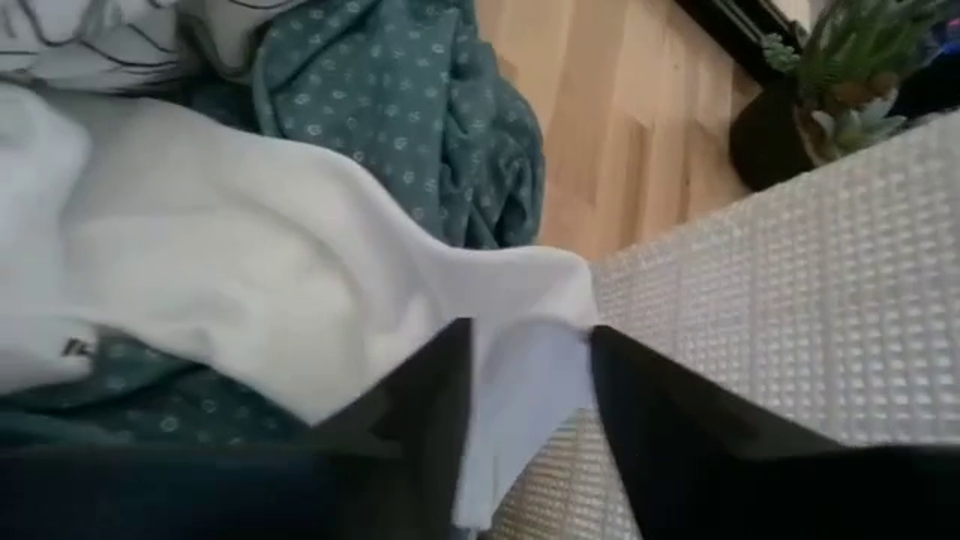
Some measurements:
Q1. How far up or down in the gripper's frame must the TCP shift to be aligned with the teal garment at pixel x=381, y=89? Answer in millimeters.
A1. up 56 mm

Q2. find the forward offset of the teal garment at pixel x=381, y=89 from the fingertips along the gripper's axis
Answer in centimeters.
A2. 5.5 cm

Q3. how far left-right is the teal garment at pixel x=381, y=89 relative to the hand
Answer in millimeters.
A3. left 39 mm

